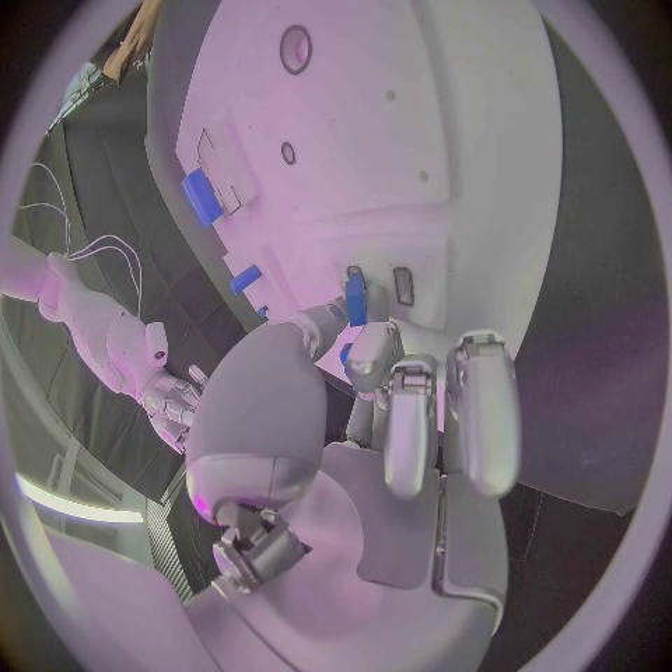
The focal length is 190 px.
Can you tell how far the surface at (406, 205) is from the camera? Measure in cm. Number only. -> 7.9
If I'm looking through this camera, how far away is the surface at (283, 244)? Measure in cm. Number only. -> 17.1
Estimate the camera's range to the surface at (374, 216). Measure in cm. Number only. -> 10.0
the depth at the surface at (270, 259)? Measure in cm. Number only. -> 19.8
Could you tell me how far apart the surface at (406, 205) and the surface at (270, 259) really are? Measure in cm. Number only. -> 16.3
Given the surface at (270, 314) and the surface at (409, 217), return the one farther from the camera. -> surface at (270, 314)
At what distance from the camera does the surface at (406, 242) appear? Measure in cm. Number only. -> 9.3
